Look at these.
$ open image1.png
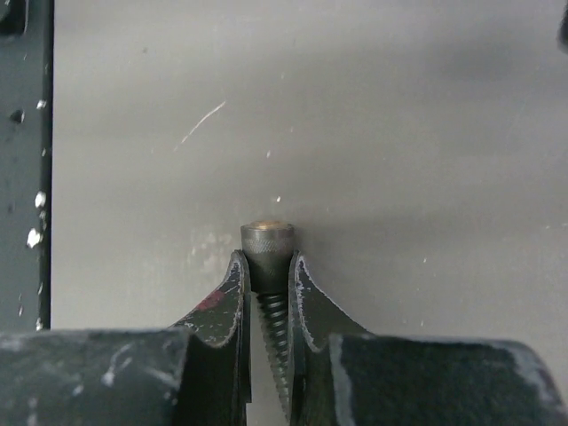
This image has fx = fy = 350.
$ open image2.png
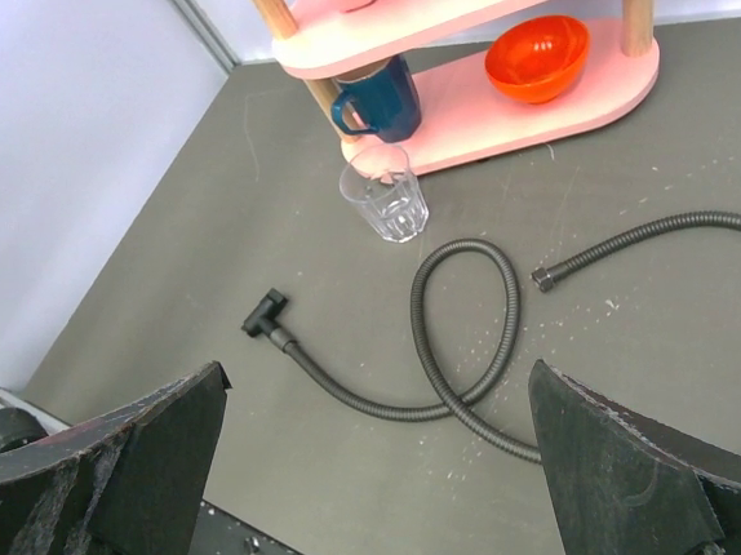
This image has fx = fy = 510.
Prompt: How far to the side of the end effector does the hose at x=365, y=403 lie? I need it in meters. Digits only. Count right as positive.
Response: -0.021

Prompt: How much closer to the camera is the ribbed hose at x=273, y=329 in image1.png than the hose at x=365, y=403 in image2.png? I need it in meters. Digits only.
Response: 0.378

